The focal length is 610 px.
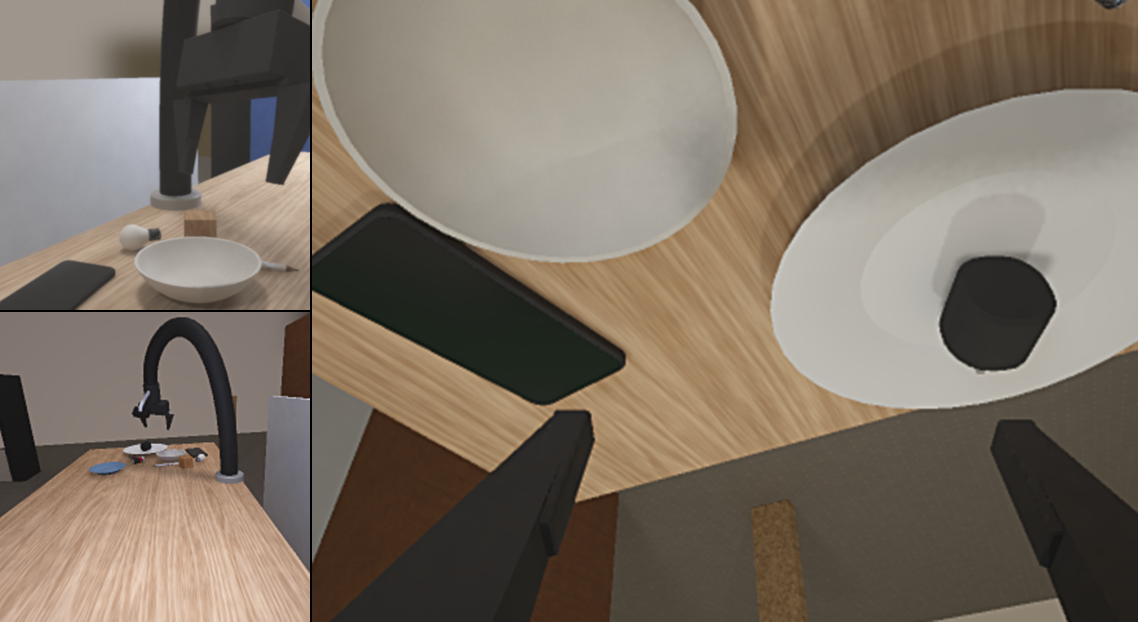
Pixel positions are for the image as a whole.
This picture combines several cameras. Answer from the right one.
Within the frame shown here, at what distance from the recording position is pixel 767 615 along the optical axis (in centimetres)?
219.9

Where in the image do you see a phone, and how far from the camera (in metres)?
(459, 306), 0.305 metres

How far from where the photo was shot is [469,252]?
11.17 inches

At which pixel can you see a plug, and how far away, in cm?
(996,313), 27.4 cm

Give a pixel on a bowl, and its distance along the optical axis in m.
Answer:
(523,82), 0.219 m

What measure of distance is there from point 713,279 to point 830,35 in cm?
13.5

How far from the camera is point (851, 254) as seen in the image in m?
0.289

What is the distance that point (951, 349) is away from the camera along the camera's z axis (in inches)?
12.00

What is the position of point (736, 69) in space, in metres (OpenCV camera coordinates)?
(0.004, -0.090, 0.222)

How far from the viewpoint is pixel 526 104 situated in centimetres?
22.6

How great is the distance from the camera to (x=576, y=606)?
1.890 m

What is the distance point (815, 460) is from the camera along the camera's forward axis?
85.37 inches

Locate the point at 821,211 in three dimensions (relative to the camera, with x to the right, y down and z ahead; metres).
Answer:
(0.041, -0.043, 0.254)

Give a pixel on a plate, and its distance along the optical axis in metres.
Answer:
[1030, 197], 0.271 metres

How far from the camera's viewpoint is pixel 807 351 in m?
0.336

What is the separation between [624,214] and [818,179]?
0.085m
